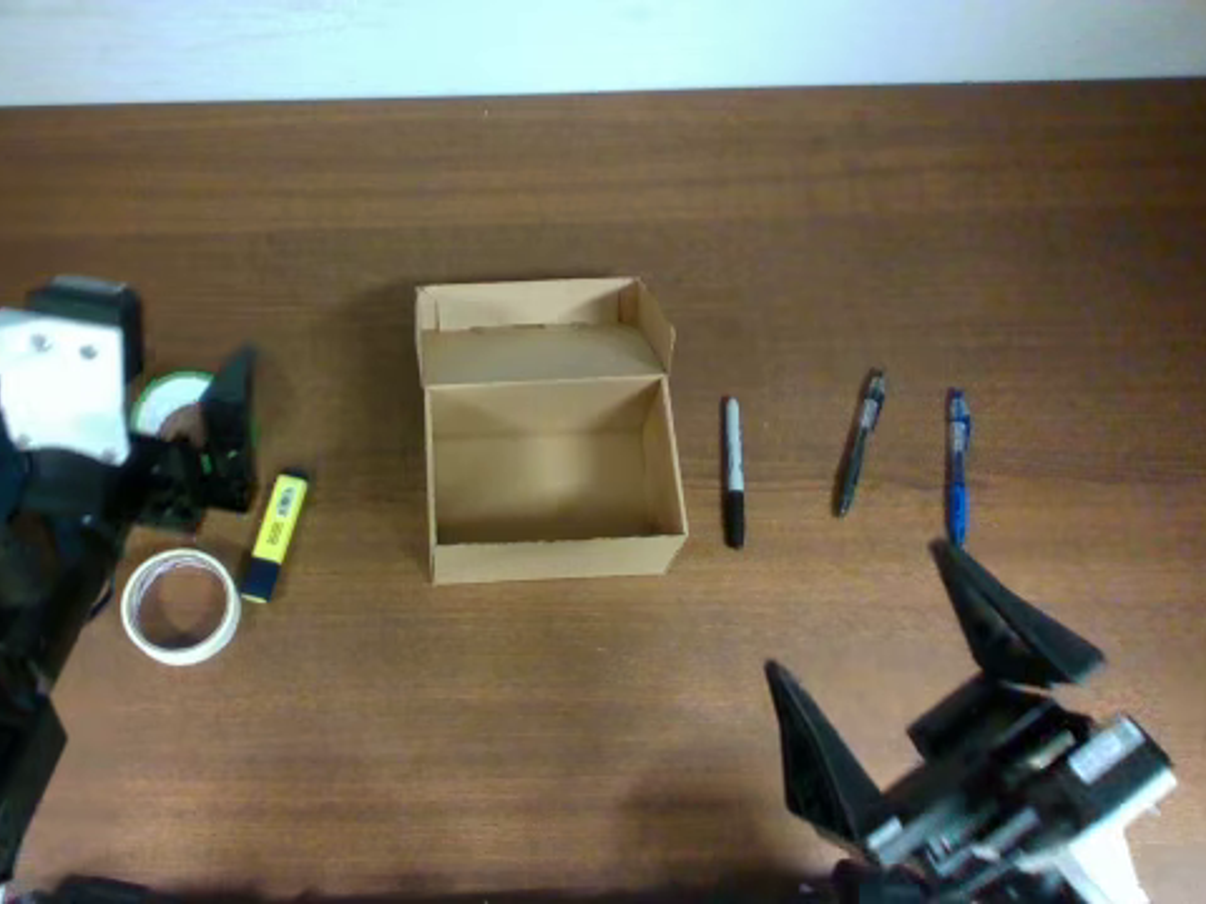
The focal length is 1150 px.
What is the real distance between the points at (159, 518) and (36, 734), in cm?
13.7
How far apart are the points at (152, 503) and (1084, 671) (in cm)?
42.4
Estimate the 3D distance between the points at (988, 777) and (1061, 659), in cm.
6.2
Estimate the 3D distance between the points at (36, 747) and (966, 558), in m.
0.405
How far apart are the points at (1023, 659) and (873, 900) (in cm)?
24.2
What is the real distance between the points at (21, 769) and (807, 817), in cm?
33.8
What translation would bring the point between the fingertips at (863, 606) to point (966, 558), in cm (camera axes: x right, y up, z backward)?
4.6, 2.2, 0.1
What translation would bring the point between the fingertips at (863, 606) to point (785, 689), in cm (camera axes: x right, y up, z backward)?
-3.9, -3.5, 1.2
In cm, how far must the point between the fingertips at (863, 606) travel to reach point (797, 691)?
5.4
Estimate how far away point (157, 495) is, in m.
0.539
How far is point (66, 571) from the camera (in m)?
0.486
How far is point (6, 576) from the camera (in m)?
0.427
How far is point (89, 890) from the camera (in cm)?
70.7
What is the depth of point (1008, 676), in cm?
54.1
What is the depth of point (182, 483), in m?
0.528
